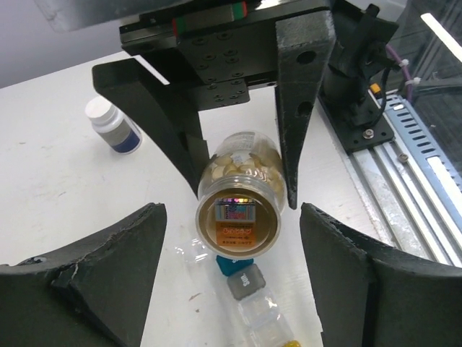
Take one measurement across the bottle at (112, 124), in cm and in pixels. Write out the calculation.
Real span: about 9.2 cm
Opposite edges: (89, 101), (135, 148)
Span in pixels = sqrt((135 - 89)^2 + (148 - 101)^2) = 66 px
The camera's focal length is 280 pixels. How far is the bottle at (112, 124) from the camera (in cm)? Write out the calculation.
Distance from the camera = focal length * real span / span in pixels = 280 * 9.2 / 66 = 39.0 cm
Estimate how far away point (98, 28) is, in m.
0.56
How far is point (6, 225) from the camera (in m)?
0.42
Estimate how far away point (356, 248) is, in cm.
8.7
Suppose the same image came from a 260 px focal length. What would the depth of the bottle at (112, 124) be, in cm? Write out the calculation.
Distance from the camera = focal length * real span / span in pixels = 260 * 9.2 / 66 = 36.2 cm
